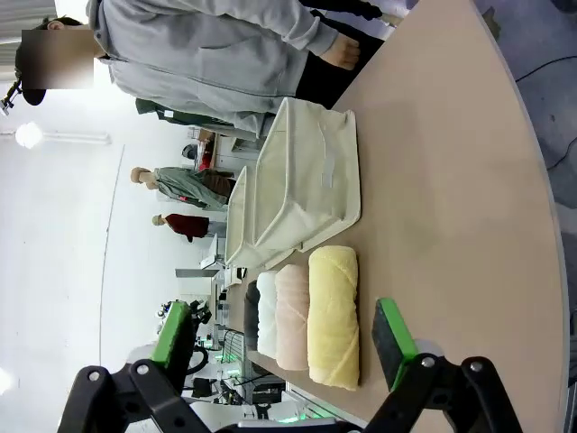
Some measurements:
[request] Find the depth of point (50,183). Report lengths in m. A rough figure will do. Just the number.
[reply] 4.72
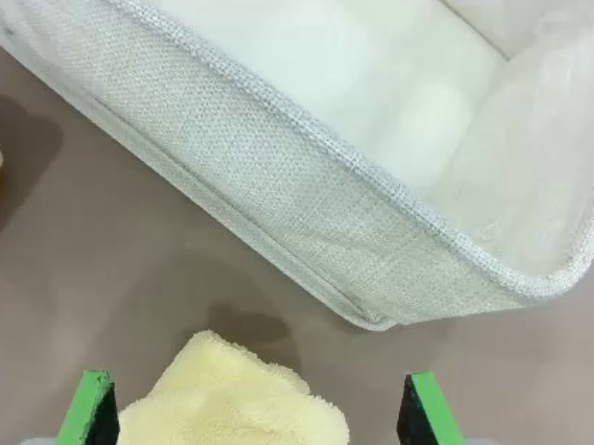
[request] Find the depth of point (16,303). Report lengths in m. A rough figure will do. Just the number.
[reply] 0.22
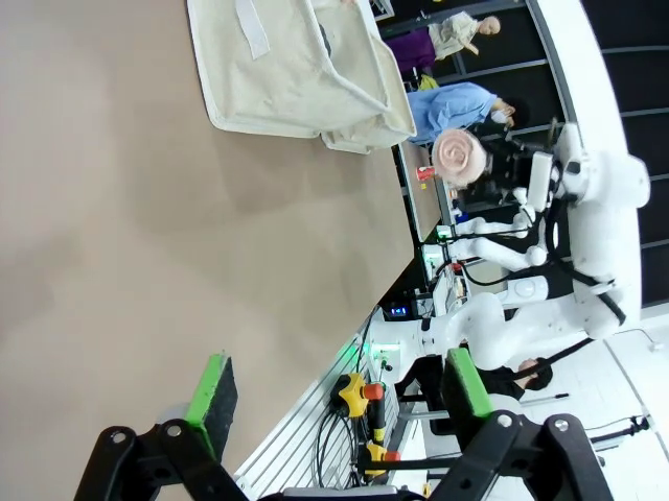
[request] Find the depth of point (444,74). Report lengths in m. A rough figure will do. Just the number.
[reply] 3.90
